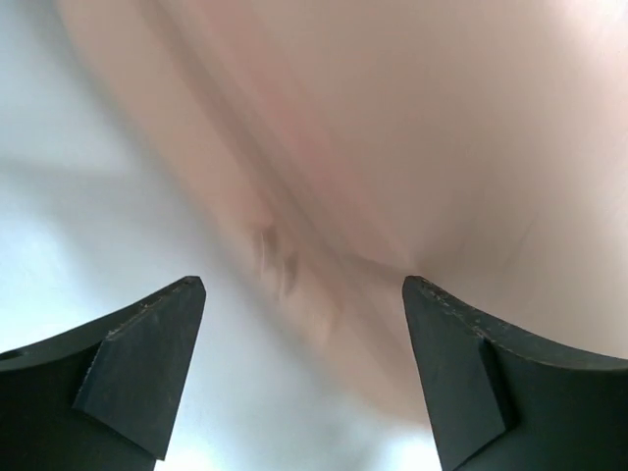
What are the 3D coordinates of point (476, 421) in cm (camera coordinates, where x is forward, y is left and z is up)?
(8.4, -3.5, -4.0)

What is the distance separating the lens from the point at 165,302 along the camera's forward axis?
0.114 m

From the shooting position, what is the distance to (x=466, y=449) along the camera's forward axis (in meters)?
0.089

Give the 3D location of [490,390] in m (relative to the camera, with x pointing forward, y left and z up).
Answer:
(0.076, -0.035, -0.030)

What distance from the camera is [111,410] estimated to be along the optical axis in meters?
0.085

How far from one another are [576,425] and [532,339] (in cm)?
3.1

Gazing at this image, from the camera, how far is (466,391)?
88mm

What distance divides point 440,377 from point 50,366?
9.3 centimetres

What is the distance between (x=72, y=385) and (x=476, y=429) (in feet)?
0.272

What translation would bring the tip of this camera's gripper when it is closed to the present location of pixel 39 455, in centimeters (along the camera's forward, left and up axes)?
(-8.3, 4.3, -2.1)

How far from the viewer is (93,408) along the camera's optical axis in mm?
78

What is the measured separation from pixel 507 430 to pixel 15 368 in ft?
0.279

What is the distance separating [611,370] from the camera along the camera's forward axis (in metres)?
0.045

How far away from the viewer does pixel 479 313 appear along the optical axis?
0.102 meters

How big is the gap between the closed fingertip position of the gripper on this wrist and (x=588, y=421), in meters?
0.106

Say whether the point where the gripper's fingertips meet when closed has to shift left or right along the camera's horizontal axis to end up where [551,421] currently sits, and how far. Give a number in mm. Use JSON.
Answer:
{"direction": "right", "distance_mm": 42}

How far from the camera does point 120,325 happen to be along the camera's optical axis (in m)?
0.094

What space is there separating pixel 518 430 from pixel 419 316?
0.203 ft

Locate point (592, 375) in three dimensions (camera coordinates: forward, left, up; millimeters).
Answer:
(48, -35, -17)

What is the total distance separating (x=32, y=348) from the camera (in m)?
0.080
